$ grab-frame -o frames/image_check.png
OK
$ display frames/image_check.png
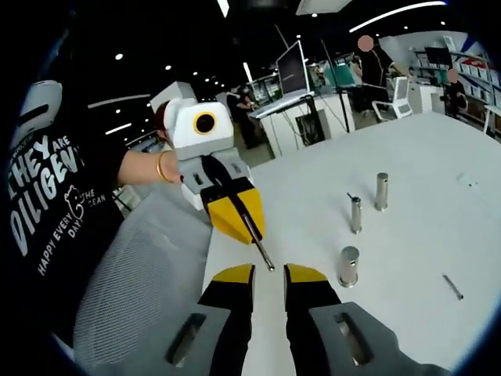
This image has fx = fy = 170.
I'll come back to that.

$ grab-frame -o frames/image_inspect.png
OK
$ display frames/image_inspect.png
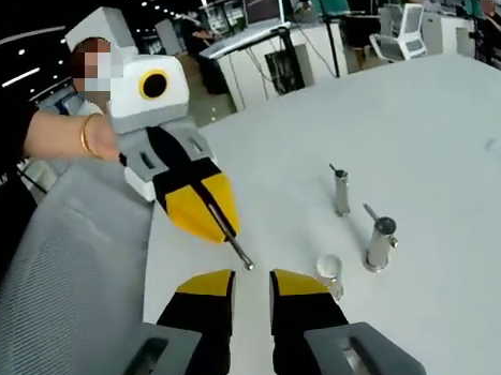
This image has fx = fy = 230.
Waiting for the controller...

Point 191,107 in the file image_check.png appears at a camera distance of 15.3 cm.
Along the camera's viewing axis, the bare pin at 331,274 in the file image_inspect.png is 14.6 cm out.
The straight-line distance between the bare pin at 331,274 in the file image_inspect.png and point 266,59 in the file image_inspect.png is 202.7 cm.
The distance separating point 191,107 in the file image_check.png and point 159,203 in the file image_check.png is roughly 25.6 cm.
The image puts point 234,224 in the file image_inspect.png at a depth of 14.9 cm.
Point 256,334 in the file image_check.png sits 15.0 cm from the camera.
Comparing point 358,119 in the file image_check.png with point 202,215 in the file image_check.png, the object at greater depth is point 358,119 in the file image_check.png.
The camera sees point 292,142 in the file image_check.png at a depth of 194.7 cm.
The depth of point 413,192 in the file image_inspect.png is 23.5 cm.
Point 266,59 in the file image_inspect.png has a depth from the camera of 178.3 cm.
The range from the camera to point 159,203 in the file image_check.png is 32.1 cm.
